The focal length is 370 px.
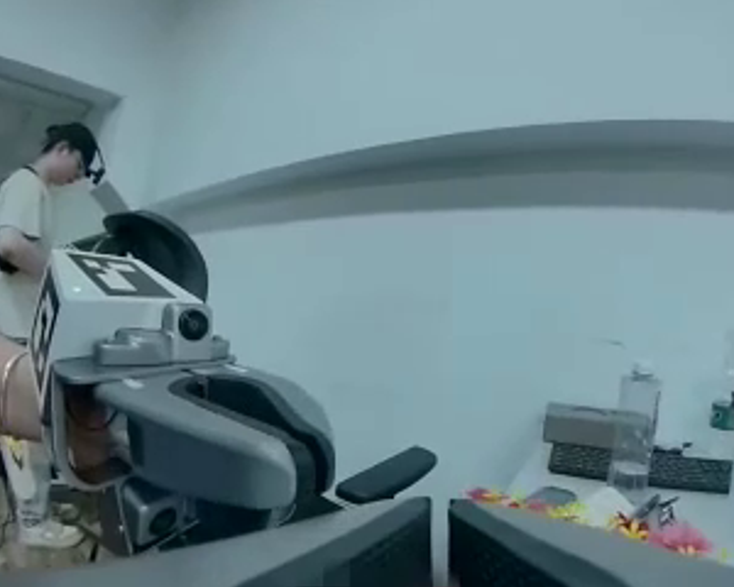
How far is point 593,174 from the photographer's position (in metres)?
0.811

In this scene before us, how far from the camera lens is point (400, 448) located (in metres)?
1.140

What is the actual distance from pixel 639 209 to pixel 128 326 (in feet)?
3.223

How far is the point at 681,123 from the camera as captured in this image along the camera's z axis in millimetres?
575

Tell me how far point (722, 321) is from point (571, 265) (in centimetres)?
40.0

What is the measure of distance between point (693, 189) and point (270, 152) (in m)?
1.325

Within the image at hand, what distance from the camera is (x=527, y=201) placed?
917 mm

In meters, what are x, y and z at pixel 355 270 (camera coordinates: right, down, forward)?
(-0.038, -0.079, 1.260)

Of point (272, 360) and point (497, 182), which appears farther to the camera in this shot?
point (272, 360)

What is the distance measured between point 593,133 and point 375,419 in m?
1.056

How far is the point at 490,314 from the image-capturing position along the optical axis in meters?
0.967

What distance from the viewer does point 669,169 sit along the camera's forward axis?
0.693 m

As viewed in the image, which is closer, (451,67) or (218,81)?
(451,67)

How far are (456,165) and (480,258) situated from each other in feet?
0.968

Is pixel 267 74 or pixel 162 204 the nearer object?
pixel 267 74

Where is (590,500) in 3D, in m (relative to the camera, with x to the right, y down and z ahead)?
(0.328, 0.316, 0.441)

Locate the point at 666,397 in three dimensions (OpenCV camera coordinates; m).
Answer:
(0.700, 0.244, 0.671)

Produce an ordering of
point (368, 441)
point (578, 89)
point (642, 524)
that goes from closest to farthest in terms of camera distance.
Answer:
point (642, 524) → point (578, 89) → point (368, 441)

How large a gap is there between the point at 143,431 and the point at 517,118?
36.10 inches

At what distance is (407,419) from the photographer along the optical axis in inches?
44.16

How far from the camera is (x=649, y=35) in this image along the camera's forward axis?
601mm

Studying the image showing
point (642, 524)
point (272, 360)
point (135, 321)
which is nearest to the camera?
point (135, 321)

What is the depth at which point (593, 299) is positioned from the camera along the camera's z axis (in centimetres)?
80.1
